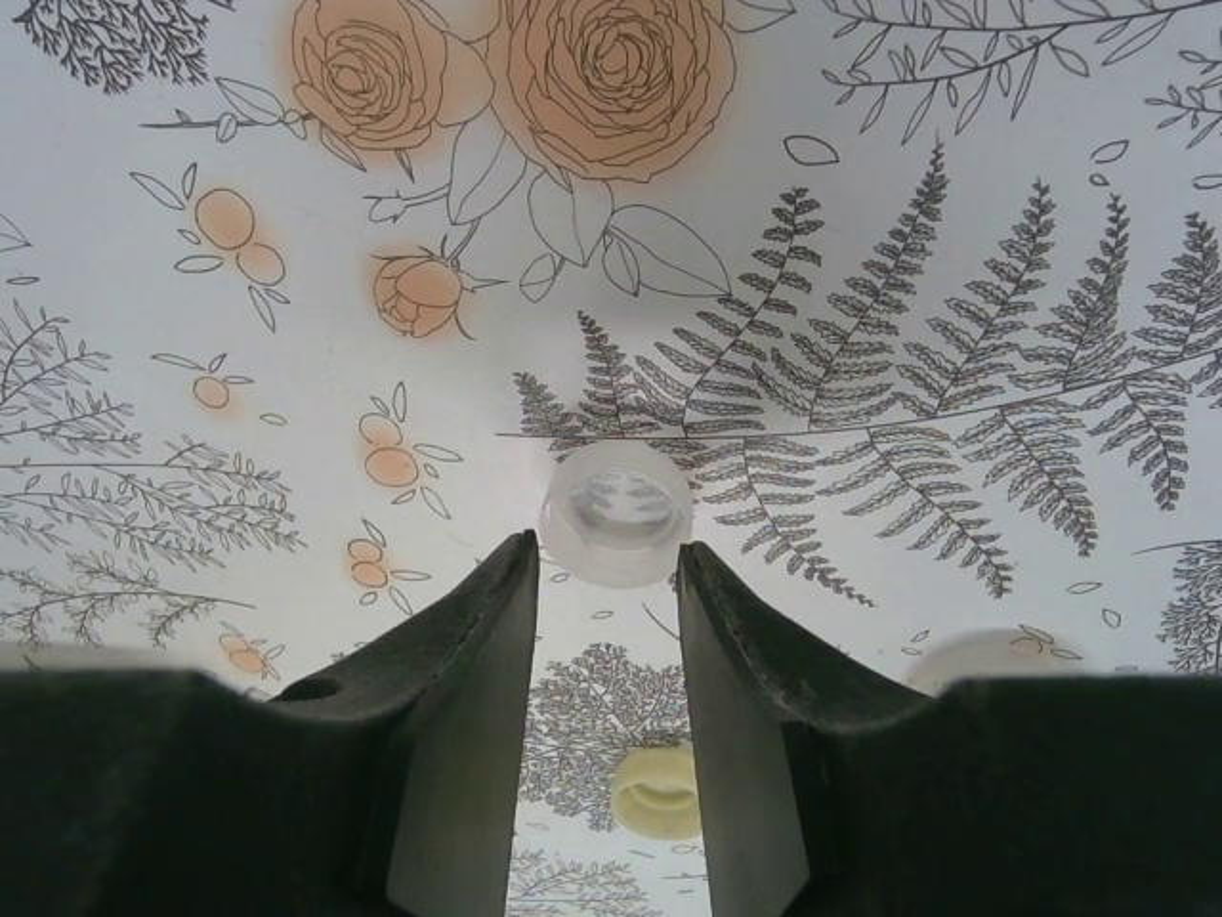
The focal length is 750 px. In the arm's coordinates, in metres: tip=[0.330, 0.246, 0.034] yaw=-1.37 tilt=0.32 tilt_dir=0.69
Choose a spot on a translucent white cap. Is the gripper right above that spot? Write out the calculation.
Translucent white cap: at (617, 507)
Where the gripper would land: (622, 490)
Error right in the picture ≈ -0.001 m
Error up in the picture ≈ -0.005 m
Picture right, in the arm's axes = (cos(yaw), sin(yaw)) = (cos(-1.37), sin(-1.37)) = (0.199, -0.980)
Picture up, in the arm's axes = (-sin(yaw), cos(yaw)) = (0.980, 0.199)
Move = error right × picture right + error up × picture up = -0.001 × (0.199, -0.980) + (-0.005) × (0.980, 0.199) = (-0.005, 0.000) m
New position = tip + move = (0.330, 0.246) + (-0.005, 0.000) = (0.325, 0.246) m
Distance to move = √((-0.005)² + 0.000²) = 0.005 m
Lined up (within 0.02 m)? 0.005 < 0.02, so yes
